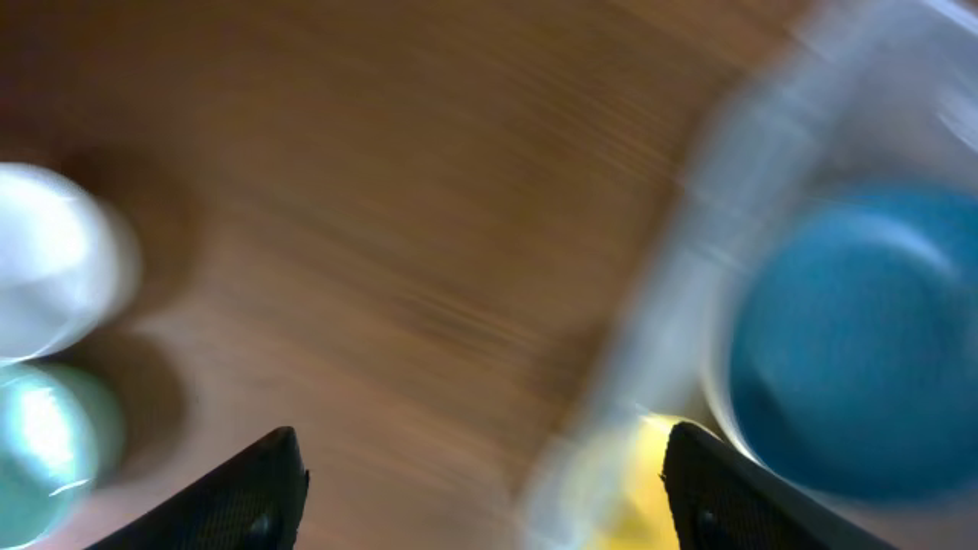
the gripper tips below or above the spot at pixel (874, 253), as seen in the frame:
below
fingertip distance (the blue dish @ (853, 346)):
0.362 m
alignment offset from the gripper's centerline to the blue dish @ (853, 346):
0.258 m to the right, then 0.126 m down
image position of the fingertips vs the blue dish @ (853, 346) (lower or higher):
lower
